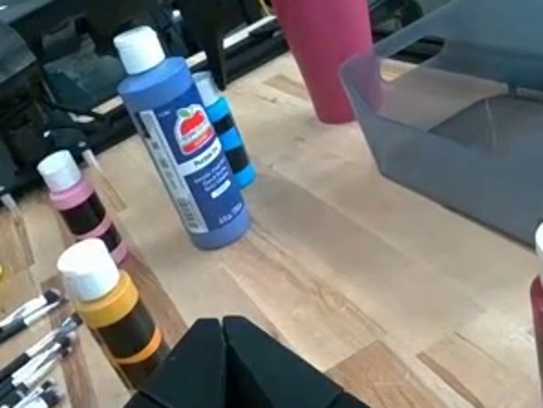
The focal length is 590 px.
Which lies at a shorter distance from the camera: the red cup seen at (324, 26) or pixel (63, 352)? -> pixel (63, 352)
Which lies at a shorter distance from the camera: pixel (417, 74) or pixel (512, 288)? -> pixel (512, 288)
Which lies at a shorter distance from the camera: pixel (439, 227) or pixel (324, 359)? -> pixel (324, 359)
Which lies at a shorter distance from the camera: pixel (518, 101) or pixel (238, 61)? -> pixel (518, 101)
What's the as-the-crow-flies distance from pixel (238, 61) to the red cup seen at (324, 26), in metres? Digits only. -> 0.284
